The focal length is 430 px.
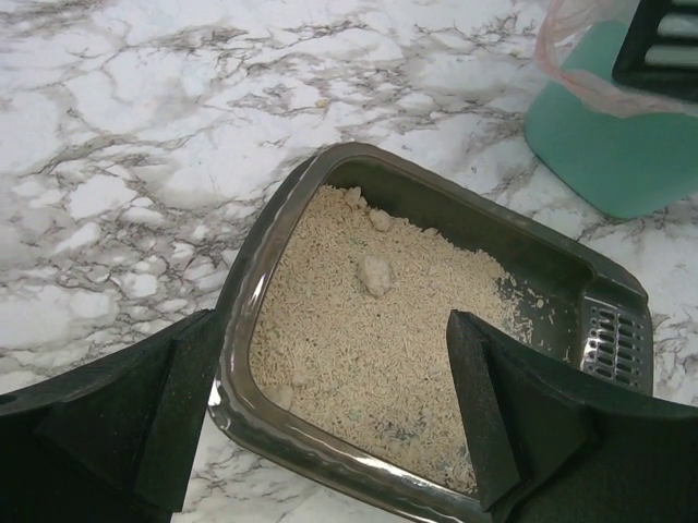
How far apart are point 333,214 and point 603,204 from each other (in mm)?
308

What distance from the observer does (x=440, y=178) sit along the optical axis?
34.5cm

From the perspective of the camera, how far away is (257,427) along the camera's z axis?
0.269 meters

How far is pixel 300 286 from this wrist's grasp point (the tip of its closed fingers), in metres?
0.229

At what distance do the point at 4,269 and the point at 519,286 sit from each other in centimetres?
47.3

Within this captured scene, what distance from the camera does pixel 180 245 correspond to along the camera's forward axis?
39.3cm

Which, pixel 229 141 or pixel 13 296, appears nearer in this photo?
pixel 13 296

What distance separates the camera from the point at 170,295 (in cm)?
37.8

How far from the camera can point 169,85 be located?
1.452ft

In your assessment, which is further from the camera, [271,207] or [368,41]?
[368,41]

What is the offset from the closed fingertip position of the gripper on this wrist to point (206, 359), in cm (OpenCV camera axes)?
(-3.9, 1.0, -1.4)

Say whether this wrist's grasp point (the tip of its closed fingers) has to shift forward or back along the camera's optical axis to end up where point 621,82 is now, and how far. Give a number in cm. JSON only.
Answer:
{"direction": "forward", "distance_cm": 3.9}

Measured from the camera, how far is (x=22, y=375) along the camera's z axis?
1.112ft

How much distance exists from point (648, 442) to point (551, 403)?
2.4cm

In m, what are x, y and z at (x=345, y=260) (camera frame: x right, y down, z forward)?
(-0.007, -0.005, 0.410)

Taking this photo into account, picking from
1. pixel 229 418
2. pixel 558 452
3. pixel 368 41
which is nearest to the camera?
pixel 558 452

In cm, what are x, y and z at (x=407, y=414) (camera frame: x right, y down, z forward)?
(4.8, 13.0, 37.4)

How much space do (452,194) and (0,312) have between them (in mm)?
384

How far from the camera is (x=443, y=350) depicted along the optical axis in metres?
0.385

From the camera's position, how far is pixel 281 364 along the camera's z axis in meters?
0.339

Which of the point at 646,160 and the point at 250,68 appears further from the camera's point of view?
the point at 250,68

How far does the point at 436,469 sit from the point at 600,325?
0.187 metres

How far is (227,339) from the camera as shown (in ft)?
0.874

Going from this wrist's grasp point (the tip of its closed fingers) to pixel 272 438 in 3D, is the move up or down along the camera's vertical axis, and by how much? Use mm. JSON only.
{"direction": "down", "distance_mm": 96}

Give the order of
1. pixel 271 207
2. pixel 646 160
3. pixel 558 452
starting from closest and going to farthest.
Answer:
pixel 558 452, pixel 271 207, pixel 646 160

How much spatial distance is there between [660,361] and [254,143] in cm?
47.9

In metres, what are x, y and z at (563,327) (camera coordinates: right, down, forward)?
(0.213, 0.061, 0.430)
